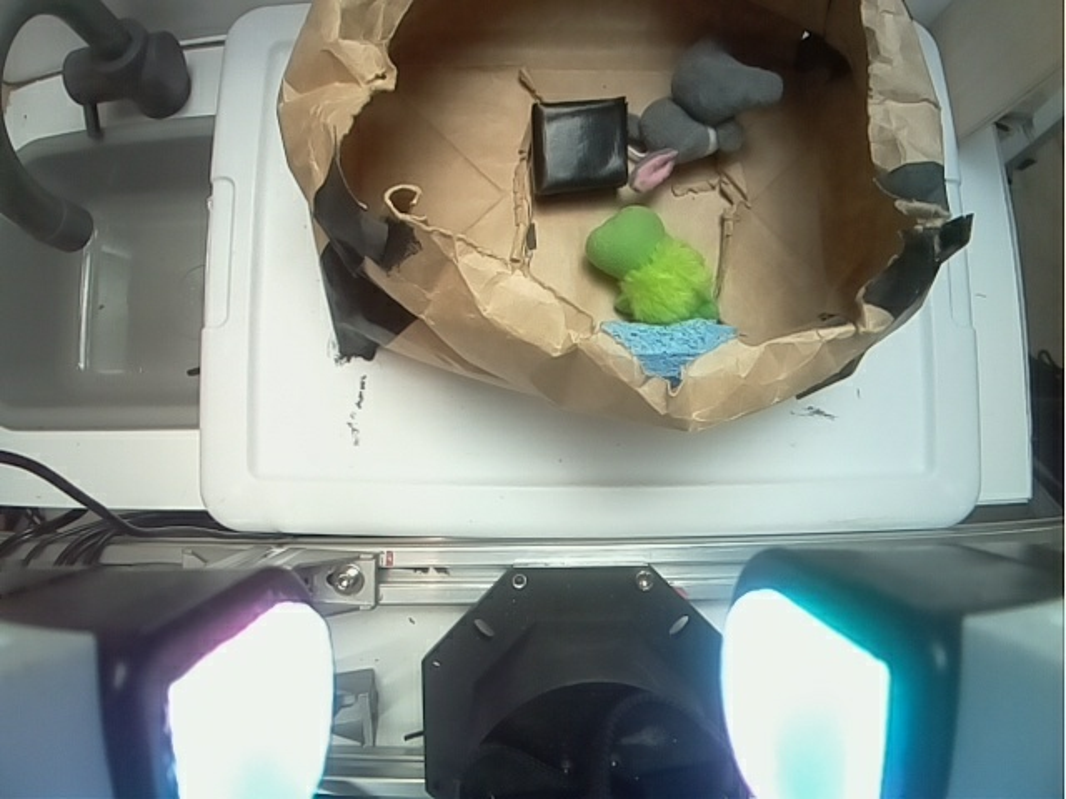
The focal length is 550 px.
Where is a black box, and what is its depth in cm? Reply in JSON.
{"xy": [578, 143], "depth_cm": 26.8}
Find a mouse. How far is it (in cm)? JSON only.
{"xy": [708, 105], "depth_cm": 25.4}
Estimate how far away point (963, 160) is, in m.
0.285
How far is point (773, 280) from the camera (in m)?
0.285
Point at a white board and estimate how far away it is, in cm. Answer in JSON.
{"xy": [550, 440], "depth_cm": 28.8}
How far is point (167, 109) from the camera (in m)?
0.305
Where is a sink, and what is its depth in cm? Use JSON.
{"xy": [94, 283], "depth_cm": 32.7}
